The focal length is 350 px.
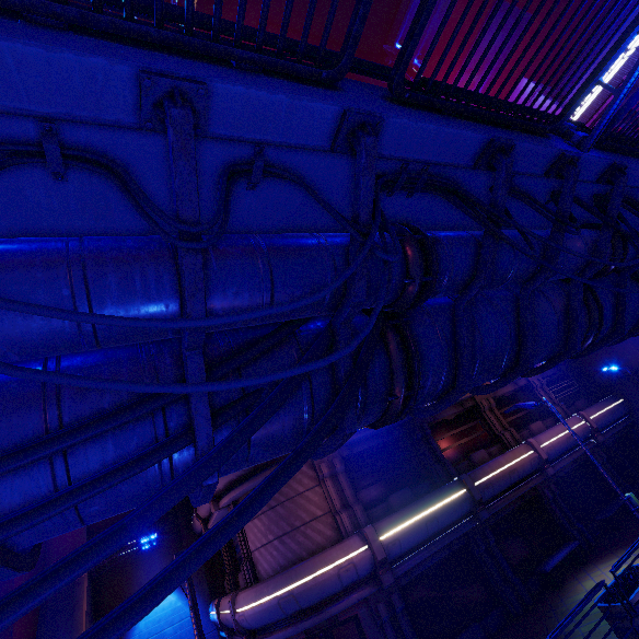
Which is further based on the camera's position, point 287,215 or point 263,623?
point 263,623

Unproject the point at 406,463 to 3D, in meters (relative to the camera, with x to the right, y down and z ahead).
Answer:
(3.89, 6.43, 15.74)

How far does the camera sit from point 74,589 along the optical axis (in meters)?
15.2

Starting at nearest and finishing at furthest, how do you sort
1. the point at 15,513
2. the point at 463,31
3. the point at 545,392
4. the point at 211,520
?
the point at 15,513
the point at 211,520
the point at 545,392
the point at 463,31

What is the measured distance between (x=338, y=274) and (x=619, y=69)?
29.9 meters

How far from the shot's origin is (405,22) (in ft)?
149

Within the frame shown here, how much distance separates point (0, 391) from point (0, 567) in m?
1.23

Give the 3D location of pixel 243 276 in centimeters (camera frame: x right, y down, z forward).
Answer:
(-63, -36, 289)

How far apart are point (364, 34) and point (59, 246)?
6908cm

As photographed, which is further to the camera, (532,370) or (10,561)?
(532,370)

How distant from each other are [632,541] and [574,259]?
1546cm

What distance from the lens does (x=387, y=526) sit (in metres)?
12.6

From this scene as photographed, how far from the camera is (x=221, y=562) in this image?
2122 cm

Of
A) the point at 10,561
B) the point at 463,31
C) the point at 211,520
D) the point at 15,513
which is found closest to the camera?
the point at 15,513

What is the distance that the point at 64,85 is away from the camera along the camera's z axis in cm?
203

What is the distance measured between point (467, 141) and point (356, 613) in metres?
14.3

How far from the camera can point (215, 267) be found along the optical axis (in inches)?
110

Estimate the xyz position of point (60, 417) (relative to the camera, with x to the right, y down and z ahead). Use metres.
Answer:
(-1.99, 0.75, 2.69)

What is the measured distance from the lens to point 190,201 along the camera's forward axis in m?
2.35

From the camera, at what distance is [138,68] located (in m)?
2.11

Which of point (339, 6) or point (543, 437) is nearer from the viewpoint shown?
point (543, 437)

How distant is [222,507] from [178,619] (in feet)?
35.7

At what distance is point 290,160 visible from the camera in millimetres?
3122
